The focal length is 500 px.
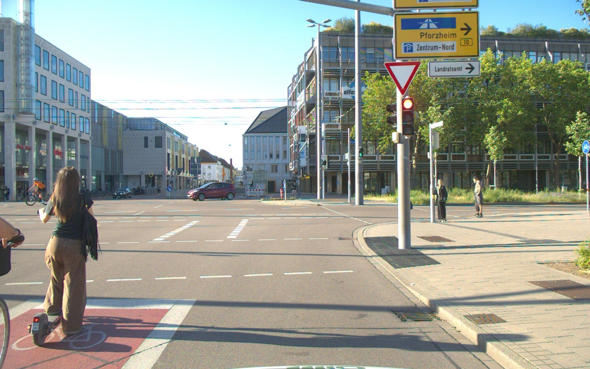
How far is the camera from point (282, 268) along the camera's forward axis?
8.78 m

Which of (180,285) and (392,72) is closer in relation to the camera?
(180,285)

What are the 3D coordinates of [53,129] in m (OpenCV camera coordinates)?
(-35.13, -7.01, 70.68)

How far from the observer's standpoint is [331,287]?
724 cm

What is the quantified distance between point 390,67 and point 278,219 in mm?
9753

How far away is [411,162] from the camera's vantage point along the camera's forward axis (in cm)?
6707

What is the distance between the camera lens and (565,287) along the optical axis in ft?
22.1

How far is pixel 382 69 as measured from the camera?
11327 millimetres

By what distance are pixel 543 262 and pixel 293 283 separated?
466 centimetres

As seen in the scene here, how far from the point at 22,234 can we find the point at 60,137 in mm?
82843

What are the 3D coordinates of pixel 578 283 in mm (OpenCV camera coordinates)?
(3956, 1370, 7040)

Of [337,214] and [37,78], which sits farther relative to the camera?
[37,78]

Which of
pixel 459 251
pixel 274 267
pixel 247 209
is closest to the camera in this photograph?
pixel 274 267

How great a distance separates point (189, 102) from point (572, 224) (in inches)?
977

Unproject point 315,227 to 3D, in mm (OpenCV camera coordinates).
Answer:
(537, 1452, 16603)

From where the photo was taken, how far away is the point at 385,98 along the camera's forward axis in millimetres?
56289

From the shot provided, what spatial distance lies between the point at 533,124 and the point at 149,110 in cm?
5465

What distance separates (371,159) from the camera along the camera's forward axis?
66.5 metres

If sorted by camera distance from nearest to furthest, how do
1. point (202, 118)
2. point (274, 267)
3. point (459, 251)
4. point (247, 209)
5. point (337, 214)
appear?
point (274, 267) → point (459, 251) → point (337, 214) → point (247, 209) → point (202, 118)

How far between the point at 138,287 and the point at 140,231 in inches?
336

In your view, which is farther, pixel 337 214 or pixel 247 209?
pixel 247 209

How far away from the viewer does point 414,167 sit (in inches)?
2476

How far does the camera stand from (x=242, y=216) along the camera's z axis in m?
21.2
